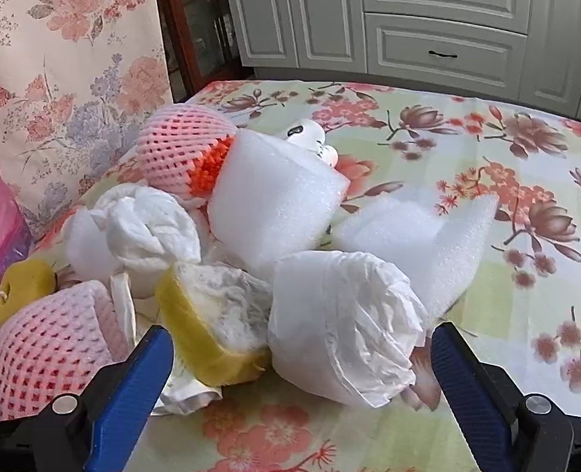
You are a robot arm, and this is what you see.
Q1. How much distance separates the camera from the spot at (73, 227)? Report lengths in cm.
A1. 21.7 centimeters

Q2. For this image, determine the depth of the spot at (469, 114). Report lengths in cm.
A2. 34.0 centimeters

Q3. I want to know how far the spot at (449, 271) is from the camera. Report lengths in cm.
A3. 15.5 centimeters

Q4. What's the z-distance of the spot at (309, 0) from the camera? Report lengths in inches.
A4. 58.0 inches

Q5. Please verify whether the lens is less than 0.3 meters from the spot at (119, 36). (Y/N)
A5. N

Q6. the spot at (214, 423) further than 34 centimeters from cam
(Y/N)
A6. N

